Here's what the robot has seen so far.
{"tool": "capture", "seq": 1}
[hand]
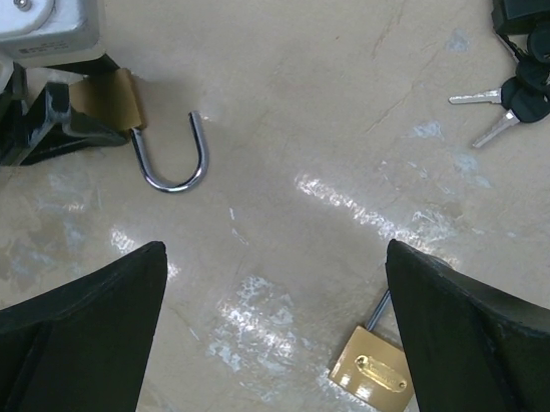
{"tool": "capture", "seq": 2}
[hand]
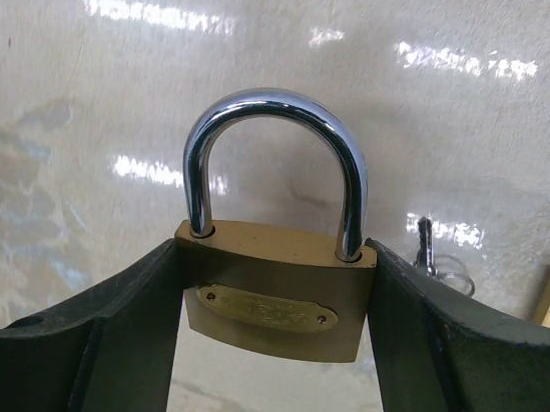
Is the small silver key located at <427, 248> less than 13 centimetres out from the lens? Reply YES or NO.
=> NO
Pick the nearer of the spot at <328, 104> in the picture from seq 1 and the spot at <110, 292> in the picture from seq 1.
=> spot at <110, 292> in the picture from seq 1
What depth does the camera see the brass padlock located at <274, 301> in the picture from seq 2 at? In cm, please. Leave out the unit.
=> 12.9
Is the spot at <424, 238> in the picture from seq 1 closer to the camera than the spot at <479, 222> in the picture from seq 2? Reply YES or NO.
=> NO
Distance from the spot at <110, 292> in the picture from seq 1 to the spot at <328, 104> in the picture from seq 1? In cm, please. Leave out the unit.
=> 24.0
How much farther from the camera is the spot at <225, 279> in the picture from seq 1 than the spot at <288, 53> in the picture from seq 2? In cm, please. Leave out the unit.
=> 14.8
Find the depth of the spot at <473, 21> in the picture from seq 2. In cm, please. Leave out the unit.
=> 14.5
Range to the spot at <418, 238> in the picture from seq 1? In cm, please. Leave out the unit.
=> 28.9
